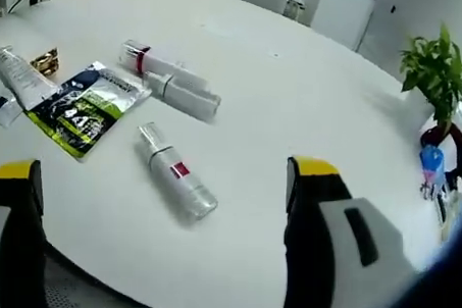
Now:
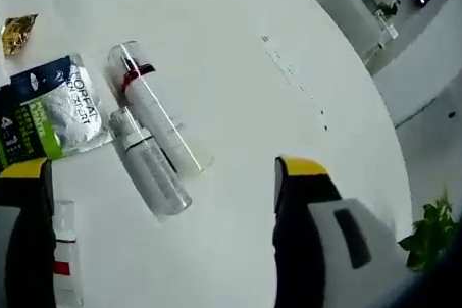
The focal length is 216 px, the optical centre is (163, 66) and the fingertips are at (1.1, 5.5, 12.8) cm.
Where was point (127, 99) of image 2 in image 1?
[145, 69]
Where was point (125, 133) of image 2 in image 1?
[156, 85]
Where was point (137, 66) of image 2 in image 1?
[141, 50]
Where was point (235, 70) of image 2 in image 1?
[196, 45]
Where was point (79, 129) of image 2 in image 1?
[126, 96]
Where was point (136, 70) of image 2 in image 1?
[142, 52]
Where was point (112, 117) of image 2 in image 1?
[142, 82]
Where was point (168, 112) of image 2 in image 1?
[173, 61]
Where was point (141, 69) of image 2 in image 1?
[144, 50]
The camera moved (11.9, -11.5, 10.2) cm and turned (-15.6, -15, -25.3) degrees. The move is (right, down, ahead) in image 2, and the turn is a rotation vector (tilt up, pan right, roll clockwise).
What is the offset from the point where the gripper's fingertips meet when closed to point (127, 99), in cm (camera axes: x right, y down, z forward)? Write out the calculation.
In image 1: (145, 69)
Lens distortion: small
Corrected for the turn = (145, 69) rotated by (15.6, 15, 25.3) degrees = (215, 15)
Shift in x = 215 - 127 = 88 px
Pixels from centre = 215 - 163 = 52 px
Depth = (focal length * move right - pixels from centre * move ahead) / shift = (216 * 11.9 - 52 * 10.2) / 88 = (2570.4 - 530.4) / 88 = 2040 / 88 = 23.2 cm
Right of the camera = (x - centre x) * depth / focal length = (127 - 163) * 23.2 / 216 = -3.9 cm
Down from the camera = (y - centre y) * depth / focal length = (99 - 66) * 23.2 / 216 = 3.5 cm
Offset = (right, down, depth) - fingertips = (-3.9, 3.5, 23.2) - (1.1, 5.5, 12.8) = (-5.0, -2.0, 10.4) cm
Between the fingers? no
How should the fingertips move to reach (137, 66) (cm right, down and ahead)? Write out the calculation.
In image 1: (141, 50)
Lens distortion: small
Corrected for the turn = (141, 50) rotated by (15.6, 15, 25.3) degrees = (220, -7)
Shift in x = 220 - 137 = 83 px
Pixels from centre = 220 - 163 = 57 px
Depth = (focal length * move right - pixels from centre * move ahead) / shift = (216 * 11.9 - 57 * 10.2) / 83 = (2570.4 - 581.4) / 83 = 1989 / 83 = 24.0 cm
Right of the camera = (x - centre x) * depth / focal length = (137 - 163) * 24.0 / 216 = -2.9 cm
Down from the camera = (y - centre y) * depth / focal length = (66 - 66) * 24.0 / 216 = 0.0 cm
Offset = (right, down, depth) - fingertips = (-2.9, 0.0, 24.0) - (1.1, 5.5, 12.8) = (-4.0, -5.5, 11.2) cm
Between the fingers? no
